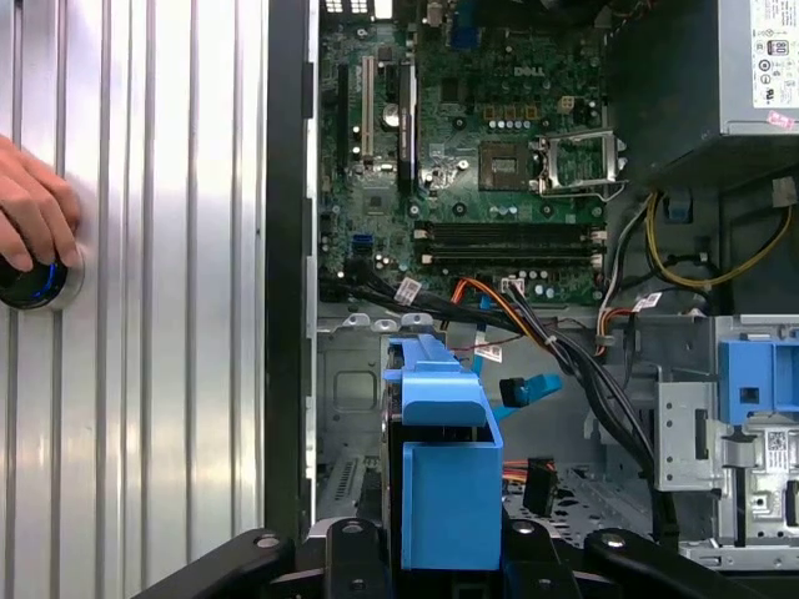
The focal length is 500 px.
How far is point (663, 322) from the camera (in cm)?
32.2
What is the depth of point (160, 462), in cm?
43.6
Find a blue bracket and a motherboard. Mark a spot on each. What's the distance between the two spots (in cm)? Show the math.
Blue bracket: at (451, 479), depth ≈ 10.5 cm
Motherboard: at (445, 115), depth ≈ 42.7 cm
Difference in the image plane ≈ 20.3 cm
Depth difference = 42.7 − 10.5 = 32.2 cm
Straight-line distance = √(difference in the image plane² + depth difference²) = √(20.3² + 32.2²) = 38.1 cm
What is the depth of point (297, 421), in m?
0.26
